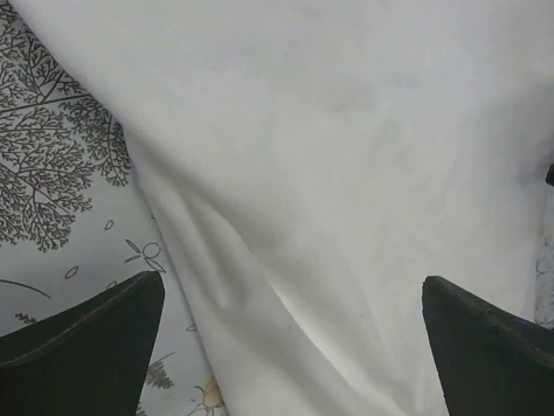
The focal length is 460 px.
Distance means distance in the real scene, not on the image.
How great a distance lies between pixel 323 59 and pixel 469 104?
10.9 cm

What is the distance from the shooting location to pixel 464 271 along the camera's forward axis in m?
0.300

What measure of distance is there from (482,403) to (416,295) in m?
0.184

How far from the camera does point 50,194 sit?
15.8cm

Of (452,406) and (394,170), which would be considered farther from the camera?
(394,170)

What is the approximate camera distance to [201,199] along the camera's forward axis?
18.8 centimetres

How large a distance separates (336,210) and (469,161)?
10.4cm

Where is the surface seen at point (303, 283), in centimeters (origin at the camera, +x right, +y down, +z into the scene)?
(1.3, 3.8, 22.7)

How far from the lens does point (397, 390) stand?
0.289m

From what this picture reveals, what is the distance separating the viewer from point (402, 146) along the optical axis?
24.3cm

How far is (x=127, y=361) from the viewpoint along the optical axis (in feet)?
0.394

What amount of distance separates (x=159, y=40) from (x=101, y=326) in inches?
4.14

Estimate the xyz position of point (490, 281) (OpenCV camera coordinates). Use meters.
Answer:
(0.153, 0.052, 0.319)

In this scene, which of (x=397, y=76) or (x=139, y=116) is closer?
(x=139, y=116)

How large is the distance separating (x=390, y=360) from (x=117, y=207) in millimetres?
193

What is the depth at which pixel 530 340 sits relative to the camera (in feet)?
0.288

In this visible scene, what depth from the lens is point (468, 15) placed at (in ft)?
0.810

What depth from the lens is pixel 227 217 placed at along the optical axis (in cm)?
19.6

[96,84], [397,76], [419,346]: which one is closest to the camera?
[96,84]

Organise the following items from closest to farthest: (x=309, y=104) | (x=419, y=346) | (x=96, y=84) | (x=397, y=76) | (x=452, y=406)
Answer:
1. (x=452, y=406)
2. (x=96, y=84)
3. (x=309, y=104)
4. (x=397, y=76)
5. (x=419, y=346)

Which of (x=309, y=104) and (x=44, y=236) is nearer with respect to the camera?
(x=44, y=236)

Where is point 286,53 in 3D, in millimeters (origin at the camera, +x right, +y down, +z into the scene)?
(4, -64, 193)

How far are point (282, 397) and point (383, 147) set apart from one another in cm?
14.1
